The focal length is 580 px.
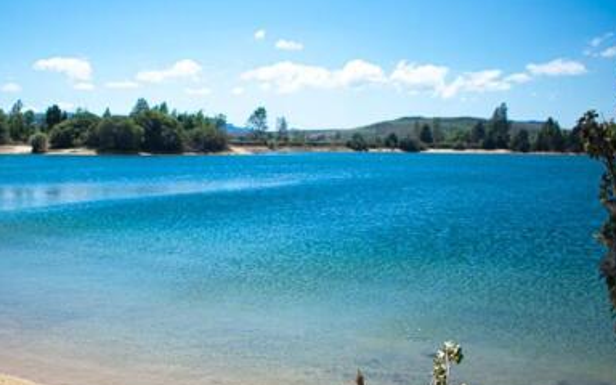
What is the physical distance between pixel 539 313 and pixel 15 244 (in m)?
24.5

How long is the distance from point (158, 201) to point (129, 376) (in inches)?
1659

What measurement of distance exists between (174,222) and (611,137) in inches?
1416

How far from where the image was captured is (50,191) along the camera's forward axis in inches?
2349

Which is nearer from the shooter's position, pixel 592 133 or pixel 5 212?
pixel 592 133

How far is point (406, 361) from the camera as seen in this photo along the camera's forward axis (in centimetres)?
1412

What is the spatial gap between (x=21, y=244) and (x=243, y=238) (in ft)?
39.7

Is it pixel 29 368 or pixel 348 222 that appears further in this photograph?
pixel 348 222

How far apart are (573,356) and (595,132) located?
11.5m

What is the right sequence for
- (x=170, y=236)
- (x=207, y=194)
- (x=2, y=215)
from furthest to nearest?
1. (x=207, y=194)
2. (x=2, y=215)
3. (x=170, y=236)

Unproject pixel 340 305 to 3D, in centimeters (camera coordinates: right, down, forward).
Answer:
(102, 373, 1912)

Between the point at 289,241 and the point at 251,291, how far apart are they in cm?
1145

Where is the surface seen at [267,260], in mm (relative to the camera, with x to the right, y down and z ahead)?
(-1951, 3163, 26502)

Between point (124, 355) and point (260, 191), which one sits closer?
point (124, 355)

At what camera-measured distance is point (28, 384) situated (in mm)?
11176

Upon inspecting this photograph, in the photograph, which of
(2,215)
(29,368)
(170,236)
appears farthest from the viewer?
(2,215)

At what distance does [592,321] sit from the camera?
60.1ft

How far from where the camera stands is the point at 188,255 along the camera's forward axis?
27.1 m

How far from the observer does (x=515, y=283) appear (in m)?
23.5

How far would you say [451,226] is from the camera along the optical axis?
130 ft

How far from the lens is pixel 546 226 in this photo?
40.1 metres

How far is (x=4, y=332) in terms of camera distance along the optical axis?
582 inches

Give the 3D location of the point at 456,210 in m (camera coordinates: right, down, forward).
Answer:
(12.07, 1.60, 50.09)
